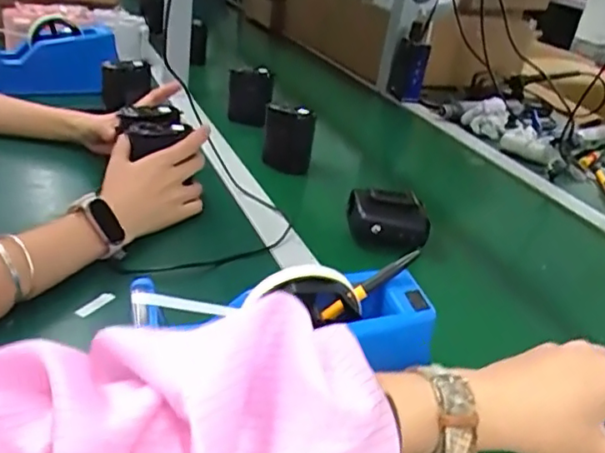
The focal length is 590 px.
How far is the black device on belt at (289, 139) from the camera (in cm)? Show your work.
Endpoints: (297, 106), (290, 174)
Physical size ≈ 9.4 cm
Apparent size = √((297 − 290)² + (174 − 106)²) = 68 px
Distance = focal length × physical size ÷ apparent size = 590 × 9.4 ÷ 68 = 81.6 cm
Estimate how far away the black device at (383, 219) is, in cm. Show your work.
Endpoints: (347, 219), (429, 219)
Physical size ≈ 9.1 cm
Apparent size = 429 − 347 = 82 px
Distance = focal length × physical size ÷ apparent size = 590 × 9.1 ÷ 82 = 65.5 cm
